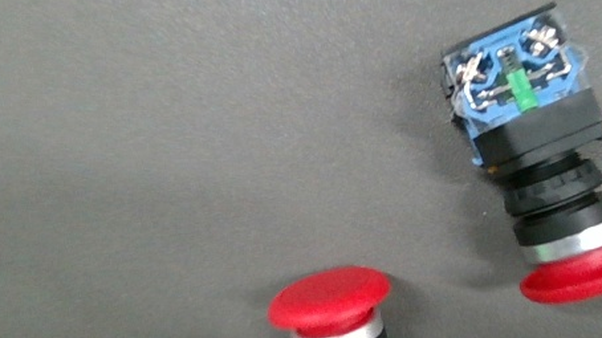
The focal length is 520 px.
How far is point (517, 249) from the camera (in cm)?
17.1
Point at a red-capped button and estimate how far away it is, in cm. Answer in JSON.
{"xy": [332, 301], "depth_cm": 15.5}
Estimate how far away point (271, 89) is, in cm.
17.2
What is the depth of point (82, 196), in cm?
18.5
